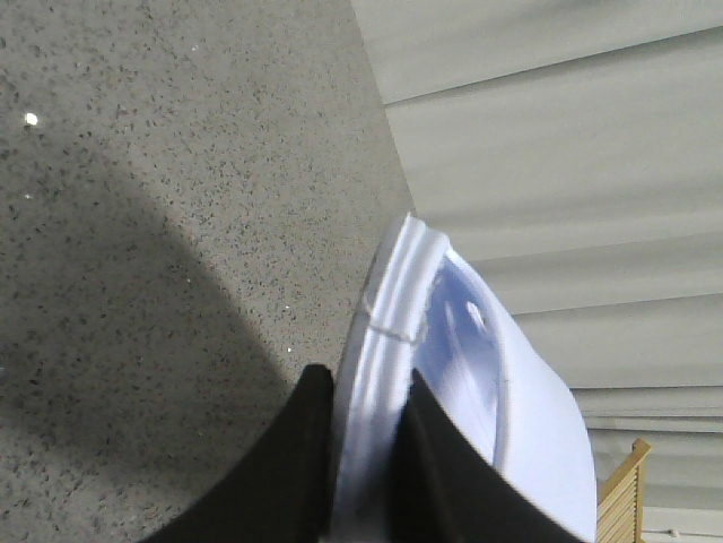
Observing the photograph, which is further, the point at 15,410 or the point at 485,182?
the point at 485,182

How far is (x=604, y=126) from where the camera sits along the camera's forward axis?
588 mm

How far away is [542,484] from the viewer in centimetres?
13.0

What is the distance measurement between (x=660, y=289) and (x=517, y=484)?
727mm

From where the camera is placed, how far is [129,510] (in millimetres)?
228

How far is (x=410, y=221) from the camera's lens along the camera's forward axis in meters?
0.119

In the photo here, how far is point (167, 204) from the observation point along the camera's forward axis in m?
0.264

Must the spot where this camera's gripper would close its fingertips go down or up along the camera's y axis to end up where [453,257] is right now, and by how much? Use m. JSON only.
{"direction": "up", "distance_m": 0.031}

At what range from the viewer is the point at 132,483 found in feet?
0.758

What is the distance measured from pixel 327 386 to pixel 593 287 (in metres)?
0.739

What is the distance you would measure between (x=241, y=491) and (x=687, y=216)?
714 millimetres

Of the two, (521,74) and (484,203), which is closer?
(521,74)

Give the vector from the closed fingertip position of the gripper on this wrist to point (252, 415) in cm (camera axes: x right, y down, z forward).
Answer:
(-6.2, 6.2, 20.2)

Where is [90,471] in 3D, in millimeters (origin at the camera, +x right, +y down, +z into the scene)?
(-102, 84, 212)

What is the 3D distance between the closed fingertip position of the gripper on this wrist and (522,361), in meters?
0.050

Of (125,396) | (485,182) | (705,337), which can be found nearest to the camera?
(125,396)

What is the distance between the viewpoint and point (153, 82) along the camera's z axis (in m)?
0.261

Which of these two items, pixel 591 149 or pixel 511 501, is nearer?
pixel 511 501

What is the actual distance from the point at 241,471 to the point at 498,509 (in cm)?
3.4

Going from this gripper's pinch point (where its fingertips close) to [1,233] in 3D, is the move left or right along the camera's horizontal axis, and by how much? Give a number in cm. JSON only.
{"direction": "left", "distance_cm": 11.9}

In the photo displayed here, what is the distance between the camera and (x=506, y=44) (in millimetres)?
545

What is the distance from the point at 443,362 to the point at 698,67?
1.698ft

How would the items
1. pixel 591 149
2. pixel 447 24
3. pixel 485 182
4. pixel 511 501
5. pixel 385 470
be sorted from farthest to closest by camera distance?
pixel 485 182 → pixel 591 149 → pixel 447 24 → pixel 385 470 → pixel 511 501

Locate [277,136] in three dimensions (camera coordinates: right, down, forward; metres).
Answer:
(-0.057, -0.075, 0.371)

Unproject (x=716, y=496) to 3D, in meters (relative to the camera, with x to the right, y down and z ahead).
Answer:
(0.719, 0.501, 1.135)

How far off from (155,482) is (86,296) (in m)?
0.088

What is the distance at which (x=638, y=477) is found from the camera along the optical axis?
1.005m
